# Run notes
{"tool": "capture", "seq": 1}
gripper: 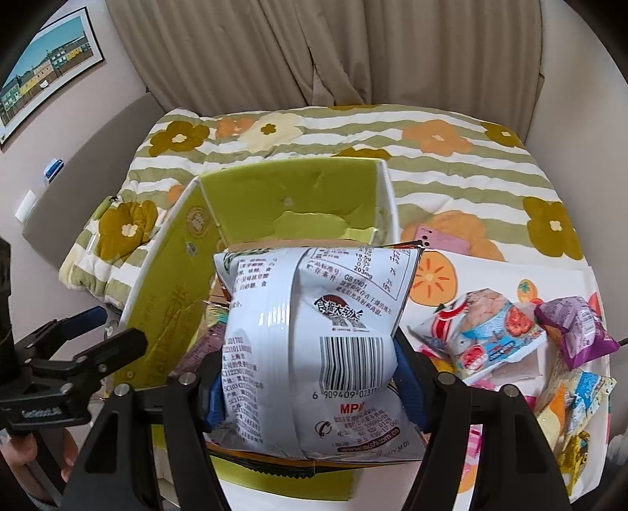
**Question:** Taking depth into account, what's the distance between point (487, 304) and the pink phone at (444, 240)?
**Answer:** 35.2 cm

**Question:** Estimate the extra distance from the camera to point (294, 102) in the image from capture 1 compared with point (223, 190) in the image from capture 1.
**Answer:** 68.9 cm

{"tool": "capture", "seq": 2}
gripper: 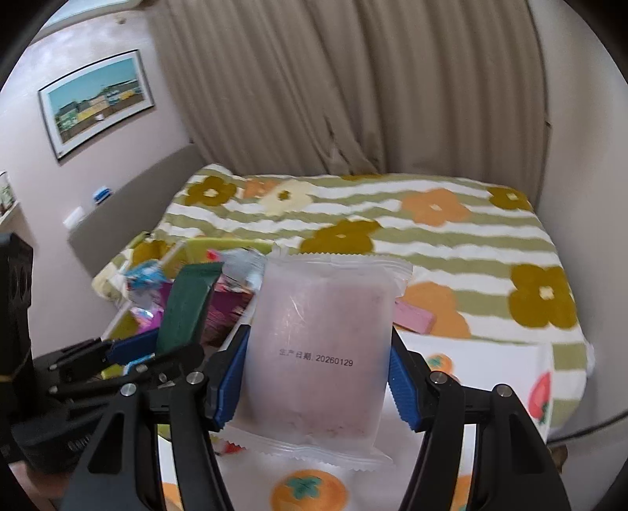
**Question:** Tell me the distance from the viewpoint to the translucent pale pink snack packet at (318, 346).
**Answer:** 7.7 cm

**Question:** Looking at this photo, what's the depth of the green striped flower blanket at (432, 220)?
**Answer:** 70.1 cm

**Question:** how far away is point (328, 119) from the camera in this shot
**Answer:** 98.8 cm

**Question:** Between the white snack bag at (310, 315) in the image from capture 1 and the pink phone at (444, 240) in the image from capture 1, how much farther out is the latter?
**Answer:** 38.7 cm

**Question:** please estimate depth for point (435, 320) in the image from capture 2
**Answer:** 47.1 cm

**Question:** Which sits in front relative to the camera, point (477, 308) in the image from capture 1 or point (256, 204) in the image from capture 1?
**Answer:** point (477, 308) in the image from capture 1

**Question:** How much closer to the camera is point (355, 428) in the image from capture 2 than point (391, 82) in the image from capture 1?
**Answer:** 71.7 cm

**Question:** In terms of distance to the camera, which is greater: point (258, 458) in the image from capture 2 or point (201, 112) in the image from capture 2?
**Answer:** point (201, 112) in the image from capture 2

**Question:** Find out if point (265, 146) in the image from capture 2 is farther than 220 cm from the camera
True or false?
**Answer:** false

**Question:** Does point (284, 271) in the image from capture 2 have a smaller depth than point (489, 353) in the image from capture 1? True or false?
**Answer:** true

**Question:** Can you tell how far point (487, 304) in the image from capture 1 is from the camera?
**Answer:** 16.1 cm

